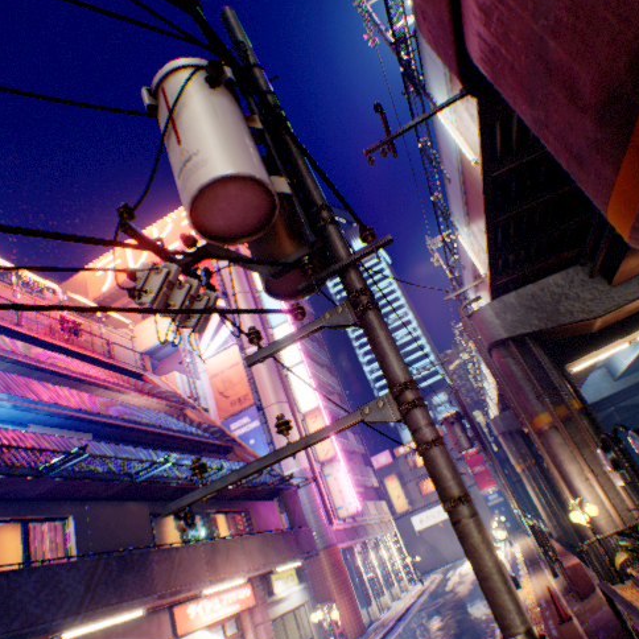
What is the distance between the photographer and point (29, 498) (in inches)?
405

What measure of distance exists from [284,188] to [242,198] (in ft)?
1.76

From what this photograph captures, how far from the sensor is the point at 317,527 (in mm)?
22610

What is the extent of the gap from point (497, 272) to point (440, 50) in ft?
31.2

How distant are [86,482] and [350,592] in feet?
54.3

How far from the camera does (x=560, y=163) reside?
4296mm

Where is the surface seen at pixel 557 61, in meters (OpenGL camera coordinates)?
(1.99, 2.12, -3.56)

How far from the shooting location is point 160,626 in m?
11.0

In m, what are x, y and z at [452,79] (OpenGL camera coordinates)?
(2.59, 4.56, -8.40)

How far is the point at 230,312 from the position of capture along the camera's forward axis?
3.43 metres

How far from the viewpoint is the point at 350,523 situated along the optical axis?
2587 centimetres

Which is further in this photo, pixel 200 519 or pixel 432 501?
pixel 432 501

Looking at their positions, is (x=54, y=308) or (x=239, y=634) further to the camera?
(x=239, y=634)

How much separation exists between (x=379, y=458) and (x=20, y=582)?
42.6 meters

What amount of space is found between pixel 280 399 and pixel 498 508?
2982 cm

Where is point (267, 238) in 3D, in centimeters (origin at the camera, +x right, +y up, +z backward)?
(-54, 86, -477)

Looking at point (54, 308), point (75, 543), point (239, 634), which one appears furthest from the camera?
point (239, 634)

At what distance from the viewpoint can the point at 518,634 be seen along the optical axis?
229cm

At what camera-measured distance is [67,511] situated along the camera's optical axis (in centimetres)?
1094

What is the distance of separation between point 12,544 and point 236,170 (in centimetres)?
1095

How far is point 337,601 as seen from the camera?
67.7 ft

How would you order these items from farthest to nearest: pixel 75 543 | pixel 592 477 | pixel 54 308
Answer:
pixel 592 477 > pixel 75 543 > pixel 54 308

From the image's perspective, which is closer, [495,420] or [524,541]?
[524,541]
